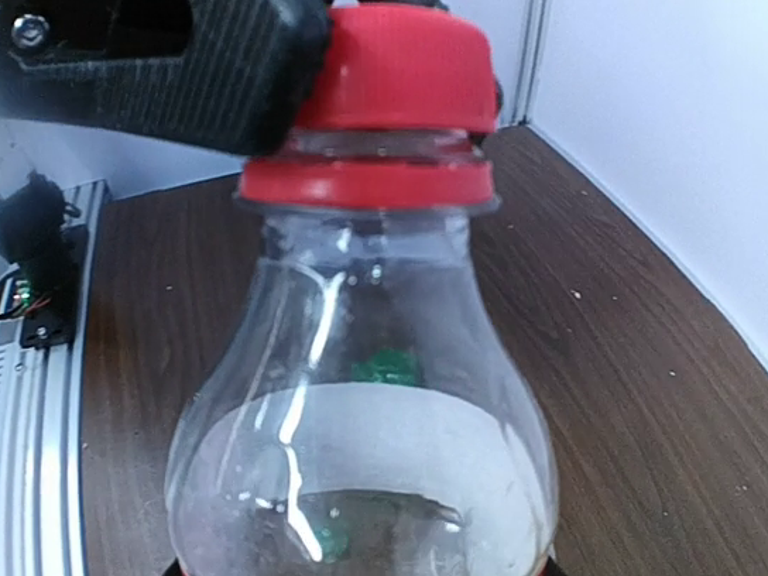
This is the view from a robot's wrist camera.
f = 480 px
Prompt: Based on the wrist camera image, which vertical direction must the end effector shift to point directly at the red cap @ (396, 64)? Tell me briefly.
Response: Direction: up.

Prompt: How far is the short bottle @ (362, 394) from the end of the gripper fingers? Tell me briefly.
Response: 5.5 centimeters in a straight line.

Prompt: distance left right from fingers to the red cap @ (396, 64)? Tell me briefly.
Response: About 0.3 centimeters right, I think.

